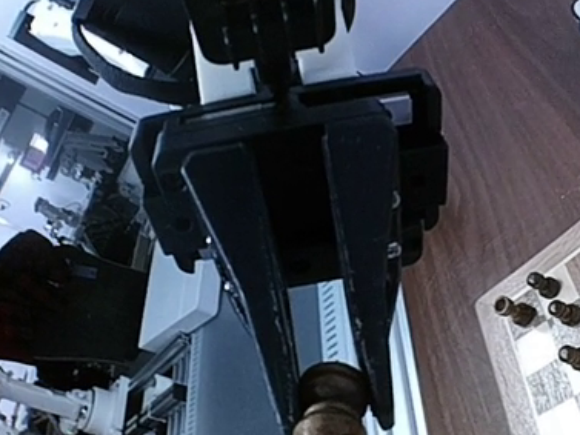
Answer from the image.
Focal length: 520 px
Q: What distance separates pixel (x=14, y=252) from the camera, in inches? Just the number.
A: 63.1
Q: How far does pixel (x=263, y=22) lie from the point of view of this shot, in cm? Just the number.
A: 12.9
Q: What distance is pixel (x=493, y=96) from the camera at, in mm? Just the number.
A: 508
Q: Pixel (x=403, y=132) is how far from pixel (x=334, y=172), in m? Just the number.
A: 0.047
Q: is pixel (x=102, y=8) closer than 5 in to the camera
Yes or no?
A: No
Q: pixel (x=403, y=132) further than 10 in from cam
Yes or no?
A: No
